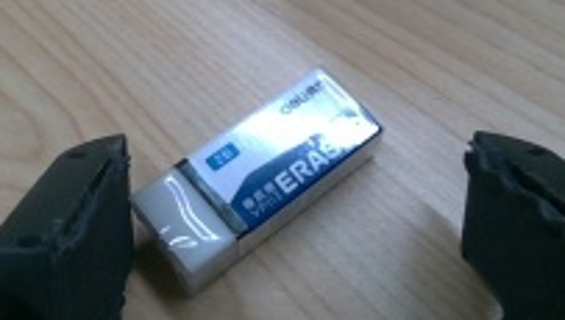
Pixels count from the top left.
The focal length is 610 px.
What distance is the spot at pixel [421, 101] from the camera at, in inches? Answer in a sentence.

The spot at pixel [421, 101] appears at a camera distance of 4.9 inches.

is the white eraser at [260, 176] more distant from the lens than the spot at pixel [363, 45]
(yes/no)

No

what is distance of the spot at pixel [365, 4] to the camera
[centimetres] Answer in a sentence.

The spot at pixel [365, 4] appears at a camera distance of 13.6 centimetres.

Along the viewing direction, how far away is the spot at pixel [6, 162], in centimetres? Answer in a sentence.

The spot at pixel [6, 162] lies at roughly 11.3 centimetres from the camera.

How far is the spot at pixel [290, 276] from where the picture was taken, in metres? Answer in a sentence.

The spot at pixel [290, 276] sits 0.107 metres from the camera.

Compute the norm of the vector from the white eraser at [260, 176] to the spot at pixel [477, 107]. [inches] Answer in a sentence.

Between the white eraser at [260, 176] and the spot at pixel [477, 107], the distance is 2.1 inches.

